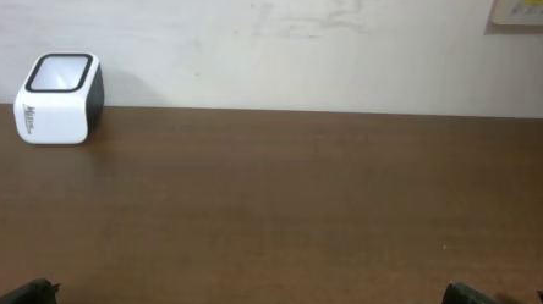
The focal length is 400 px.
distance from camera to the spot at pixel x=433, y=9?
approx. 56.9 cm

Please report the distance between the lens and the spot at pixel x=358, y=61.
approx. 60.3 cm

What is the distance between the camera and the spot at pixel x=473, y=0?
approx. 56.5 cm

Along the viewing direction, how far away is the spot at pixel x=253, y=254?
approx. 34.6 cm

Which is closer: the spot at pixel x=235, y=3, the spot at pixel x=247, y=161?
the spot at pixel x=247, y=161

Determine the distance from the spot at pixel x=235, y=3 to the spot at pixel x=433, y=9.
approx. 27.8 cm

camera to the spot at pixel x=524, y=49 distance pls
approx. 59.9 cm

